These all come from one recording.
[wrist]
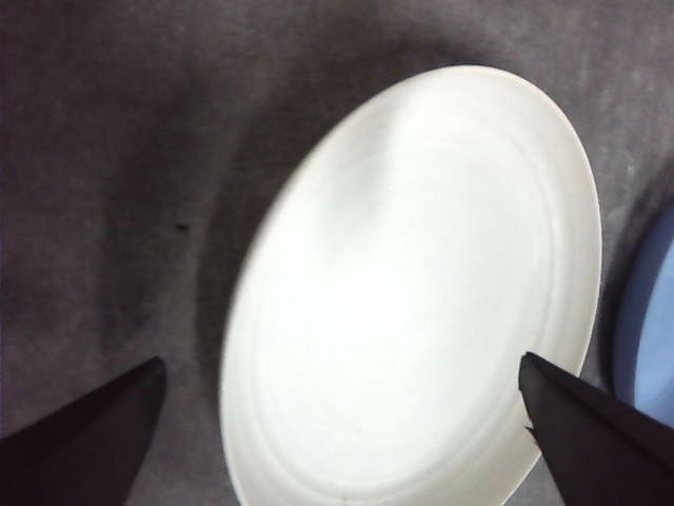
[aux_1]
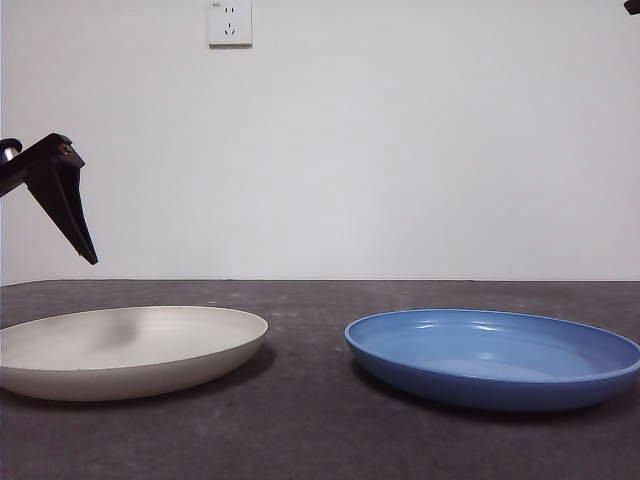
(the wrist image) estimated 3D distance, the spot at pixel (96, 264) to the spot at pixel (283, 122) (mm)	71
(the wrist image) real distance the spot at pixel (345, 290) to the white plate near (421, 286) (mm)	41
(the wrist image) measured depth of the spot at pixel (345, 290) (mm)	184
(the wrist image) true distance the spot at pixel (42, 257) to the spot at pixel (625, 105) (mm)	301
